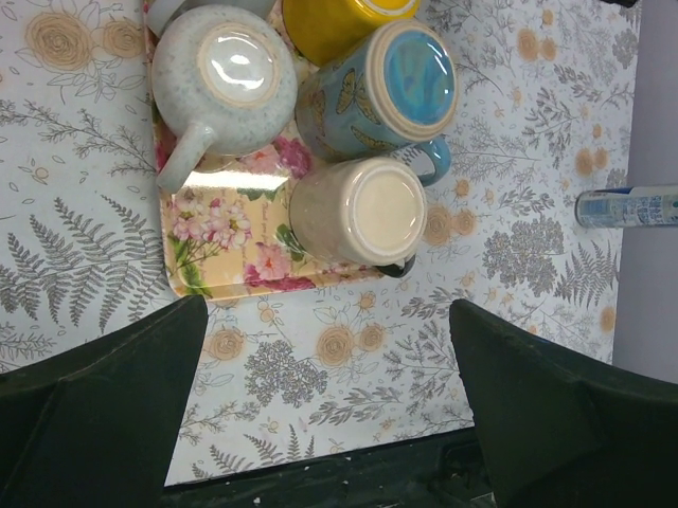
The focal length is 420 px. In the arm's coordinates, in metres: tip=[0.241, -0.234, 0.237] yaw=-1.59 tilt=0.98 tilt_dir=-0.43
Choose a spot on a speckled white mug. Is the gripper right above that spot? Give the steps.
Speckled white mug: at (222, 73)
Going straight down, the gripper lands at: (193, 276)
Offset right in the picture ≈ -0.003 m
Offset up in the picture ≈ 0.128 m
Picture right, in the arm's axes = (cos(yaw), sin(yaw)) = (cos(-1.59), sin(-1.59)) = (-0.019, -1.000)
Picture up, in the arm's axes = (-sin(yaw), cos(yaw)) = (1.000, -0.019)
Move = offset right × picture right + offset up × picture up = -0.003 × (-0.019, -1.000) + 0.128 × (1.000, -0.019) = (0.128, 0.001) m
Goal = tip + move = (0.241, -0.234) + (0.128, 0.001) = (0.369, -0.233) m
Distance to move = √(0.128² + 0.001²) = 0.128 m
Lined up (within 0.02 m)? 0.128 ≥ 0.02, so no
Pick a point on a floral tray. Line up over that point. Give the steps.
Floral tray: at (231, 248)
Going straight down, the gripper lands at: (193, 276)
Offset right in the picture ≈ 0.031 m
Offset up in the picture ≈ 0.023 m
Picture right, in the arm's axes = (cos(yaw), sin(yaw)) = (cos(-1.59), sin(-1.59)) = (-0.019, -1.000)
Picture up, in the arm's axes = (-sin(yaw), cos(yaw)) = (1.000, -0.019)
Move = offset right × picture right + offset up × picture up = 0.031 × (-0.019, -1.000) + 0.023 × (1.000, -0.019) = (0.022, -0.031) m
Goal = tip + move = (0.241, -0.234) + (0.022, -0.031) = (0.263, -0.265) m
Distance to move = √(0.022² + (-0.031)²) = 0.038 m
Lined up before the move (within 0.02 m)? 0.038 ≥ 0.02, so no
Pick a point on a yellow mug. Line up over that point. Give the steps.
Yellow mug: at (323, 26)
Going straight down, the gripper lands at: (193, 276)
Offset right in the picture ≈ 0.086 m
Offset up in the picture ≈ 0.198 m
Picture right, in the arm's axes = (cos(yaw), sin(yaw)) = (cos(-1.59), sin(-1.59)) = (-0.019, -1.000)
Picture up, in the arm's axes = (-sin(yaw), cos(yaw)) = (1.000, -0.019)
Move = offset right × picture right + offset up × picture up = 0.086 × (-0.019, -1.000) + 0.198 × (1.000, -0.019) = (0.196, -0.090) m
Goal = tip + move = (0.241, -0.234) + (0.196, -0.090) = (0.437, -0.324) m
Distance to move = √(0.196² + (-0.090)²) = 0.216 m
Lined up before the move (within 0.02 m)? 0.216 ≥ 0.02, so no
